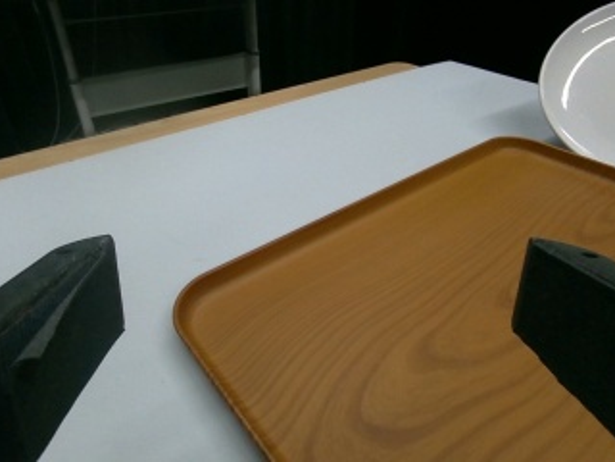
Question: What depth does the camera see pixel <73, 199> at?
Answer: 0.339 m.

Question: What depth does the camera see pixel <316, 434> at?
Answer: 0.186 m.

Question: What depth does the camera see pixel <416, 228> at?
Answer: 0.315 m.

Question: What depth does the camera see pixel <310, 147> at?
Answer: 0.428 m.

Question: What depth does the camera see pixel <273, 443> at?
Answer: 0.181 m.

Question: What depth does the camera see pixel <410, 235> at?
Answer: 0.308 m.

